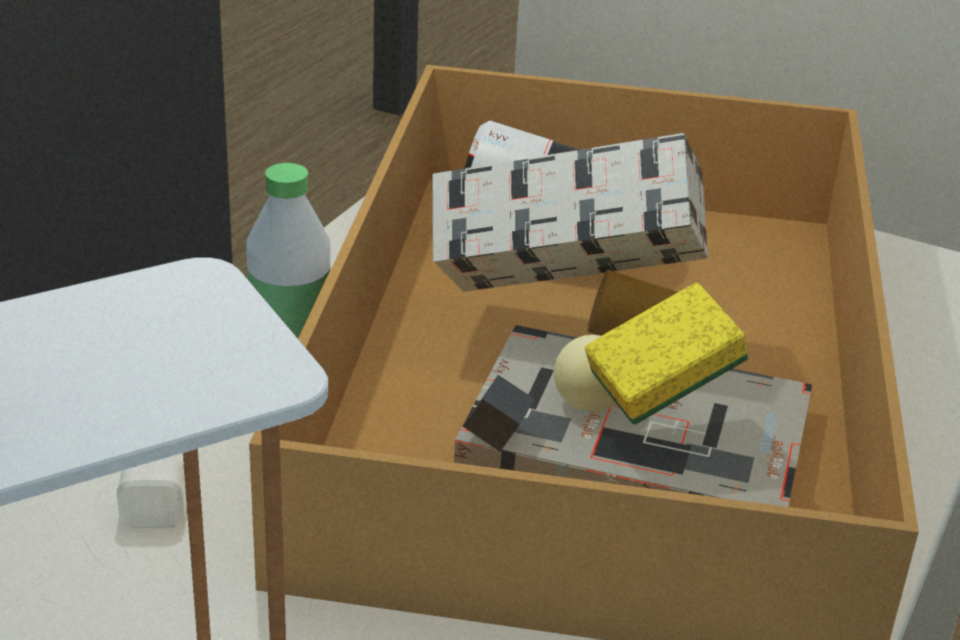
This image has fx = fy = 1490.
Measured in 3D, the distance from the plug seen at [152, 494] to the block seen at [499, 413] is 243 millimeters.
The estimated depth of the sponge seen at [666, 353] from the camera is 1027 millimeters.
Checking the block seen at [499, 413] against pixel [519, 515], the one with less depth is pixel [519, 515].
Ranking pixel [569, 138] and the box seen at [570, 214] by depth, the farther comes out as pixel [569, 138].
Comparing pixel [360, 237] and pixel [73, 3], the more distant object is pixel [73, 3].
